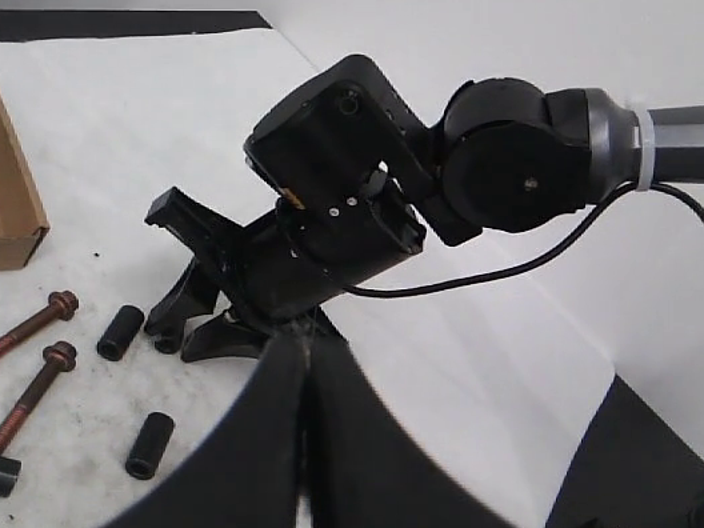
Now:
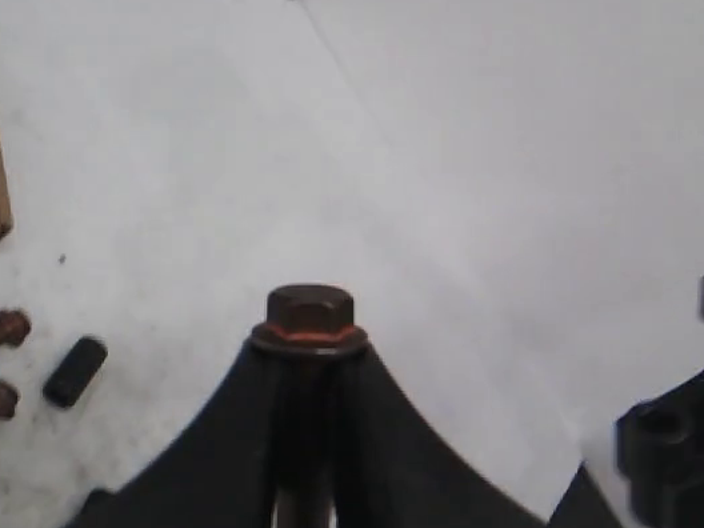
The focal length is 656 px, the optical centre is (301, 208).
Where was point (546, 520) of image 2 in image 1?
[585, 429]
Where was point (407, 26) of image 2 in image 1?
[370, 25]
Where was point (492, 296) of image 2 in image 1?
[503, 246]
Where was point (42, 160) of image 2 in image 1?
[68, 184]
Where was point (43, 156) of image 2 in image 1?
[69, 181]
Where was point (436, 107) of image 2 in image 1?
[412, 89]
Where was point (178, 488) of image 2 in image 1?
on the gripper
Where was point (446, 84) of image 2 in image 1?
[414, 67]
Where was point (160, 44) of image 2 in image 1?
[154, 83]
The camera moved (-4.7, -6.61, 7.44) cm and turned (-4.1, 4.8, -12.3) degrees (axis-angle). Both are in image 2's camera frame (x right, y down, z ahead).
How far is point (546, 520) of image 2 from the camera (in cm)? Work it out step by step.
Match in image 1: (585, 429)
Lens distortion: small
Corrected for the turn = (585, 429) rotated by (4.1, -4.8, 12.3) degrees = (471, 419)
Parallax in y = 419 - 520 = -101 px
Pixels from centre = 419 - 208 = 211 px
Depth = (focal length * move down - pixels from centre * move ahead) / parallax = (656 * (-6.61) - 211 * 7.44) / (-101) = (-4336.16 - 1569.84) / (-101) = -5906 / (-101) = 58.5 cm
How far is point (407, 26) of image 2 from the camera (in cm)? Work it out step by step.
Match in image 1: (370, 25)
Lens distortion: small
Corrected for the turn = (370, 25) rotated by (4.1, -4.8, 12.3) degrees = (359, -11)
Parallax in x = 359 - 407 = -48 px
Pixels from centre = 359 - 301 = 58 px
Depth = (focal length * move right - pixels from centre * move ahead) / parallax = (656 * (-4.7) - 58 * 7.44) / (-48) = (-3083.2 - 431.52) / (-48) = -3514.72 / (-48) = 73.2 cm
